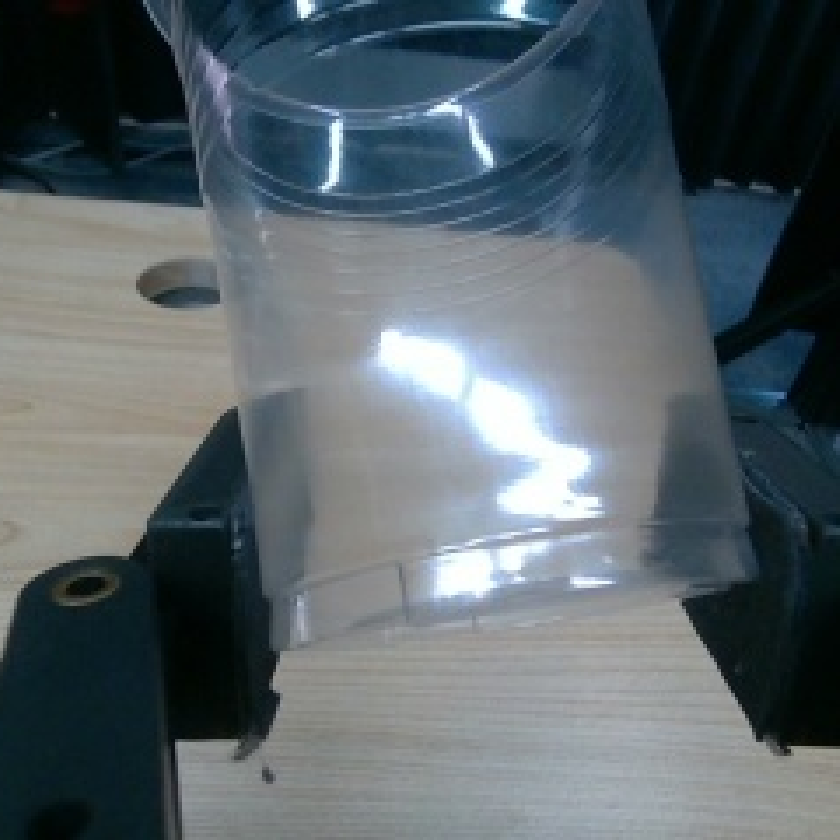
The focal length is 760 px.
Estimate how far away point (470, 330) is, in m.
0.071
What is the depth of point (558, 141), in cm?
7.4
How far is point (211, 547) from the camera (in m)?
0.071
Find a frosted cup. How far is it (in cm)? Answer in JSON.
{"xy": [484, 411], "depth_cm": 7.0}
